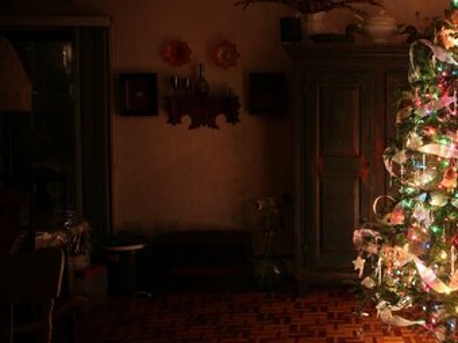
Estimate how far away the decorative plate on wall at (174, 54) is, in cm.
453.5
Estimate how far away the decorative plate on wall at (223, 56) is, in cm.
455.9
